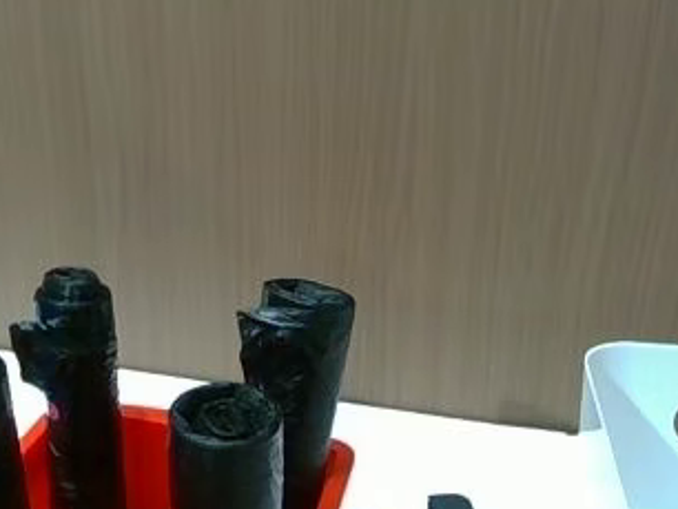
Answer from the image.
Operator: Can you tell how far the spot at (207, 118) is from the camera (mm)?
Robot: ~599 millimetres
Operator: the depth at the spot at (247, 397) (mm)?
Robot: ~331 millimetres
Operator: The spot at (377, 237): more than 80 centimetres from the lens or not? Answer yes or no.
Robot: no
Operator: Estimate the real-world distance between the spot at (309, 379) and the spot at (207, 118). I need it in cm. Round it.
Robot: ~25 centimetres
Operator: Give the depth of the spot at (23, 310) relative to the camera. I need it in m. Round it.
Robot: ~0.68 metres
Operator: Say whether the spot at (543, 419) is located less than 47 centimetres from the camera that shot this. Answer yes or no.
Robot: no
